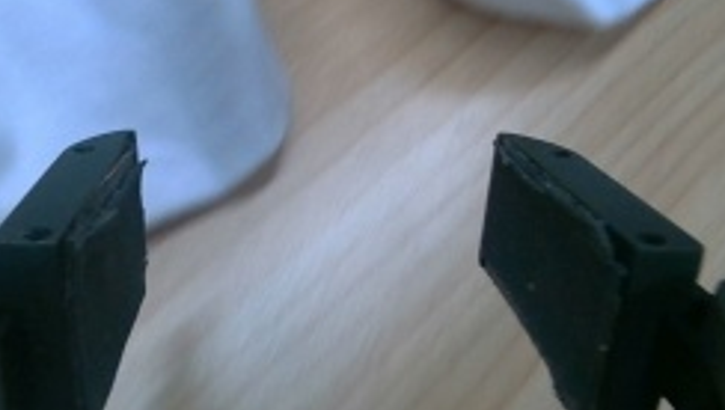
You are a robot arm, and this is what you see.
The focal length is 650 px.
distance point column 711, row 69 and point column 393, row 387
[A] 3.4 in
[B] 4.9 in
[B] 4.9 in
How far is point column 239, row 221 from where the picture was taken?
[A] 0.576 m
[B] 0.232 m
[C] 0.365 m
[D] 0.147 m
[D] 0.147 m
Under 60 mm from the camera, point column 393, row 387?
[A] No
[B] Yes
[A] No
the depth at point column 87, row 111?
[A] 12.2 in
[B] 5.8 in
[B] 5.8 in
